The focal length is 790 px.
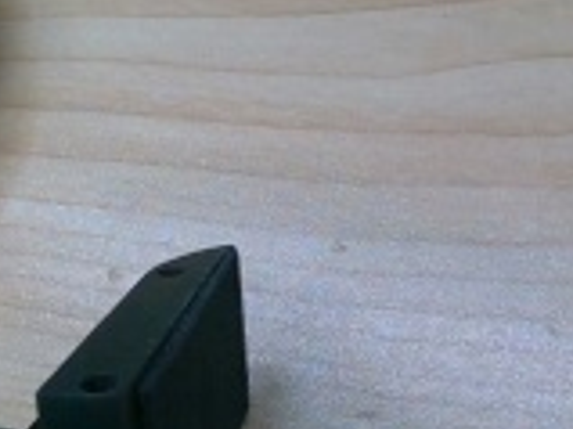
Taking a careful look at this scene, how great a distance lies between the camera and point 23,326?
0.392ft

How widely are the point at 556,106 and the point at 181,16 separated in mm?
69

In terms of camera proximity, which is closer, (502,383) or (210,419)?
(210,419)

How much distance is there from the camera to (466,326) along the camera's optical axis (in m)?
0.11

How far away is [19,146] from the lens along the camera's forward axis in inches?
5.43

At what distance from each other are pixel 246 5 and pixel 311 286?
0.06 meters

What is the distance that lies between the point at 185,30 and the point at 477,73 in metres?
0.05

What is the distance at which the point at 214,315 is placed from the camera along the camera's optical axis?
8.5cm

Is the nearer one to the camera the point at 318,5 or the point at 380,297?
the point at 380,297

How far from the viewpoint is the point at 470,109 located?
130 mm

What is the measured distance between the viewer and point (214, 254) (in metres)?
0.09

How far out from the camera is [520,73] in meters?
0.13

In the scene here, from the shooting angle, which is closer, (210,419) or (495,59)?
(210,419)

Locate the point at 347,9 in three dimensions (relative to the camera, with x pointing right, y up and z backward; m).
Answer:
(0.012, 0.037, -0.146)

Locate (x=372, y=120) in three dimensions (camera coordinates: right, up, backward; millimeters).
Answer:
(15, 16, -132)

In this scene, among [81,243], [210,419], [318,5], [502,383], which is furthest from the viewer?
[318,5]

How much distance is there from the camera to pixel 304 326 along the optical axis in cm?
11.3

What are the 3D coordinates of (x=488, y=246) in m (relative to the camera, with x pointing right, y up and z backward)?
(0.031, -0.005, -0.116)

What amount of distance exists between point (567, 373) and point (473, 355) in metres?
0.01

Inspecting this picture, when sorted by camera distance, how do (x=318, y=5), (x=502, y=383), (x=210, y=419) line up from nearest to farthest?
(x=210, y=419), (x=502, y=383), (x=318, y=5)

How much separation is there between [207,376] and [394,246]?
1.80 inches

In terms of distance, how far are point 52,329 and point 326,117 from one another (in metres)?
0.05

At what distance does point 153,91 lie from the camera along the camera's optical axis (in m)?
0.14
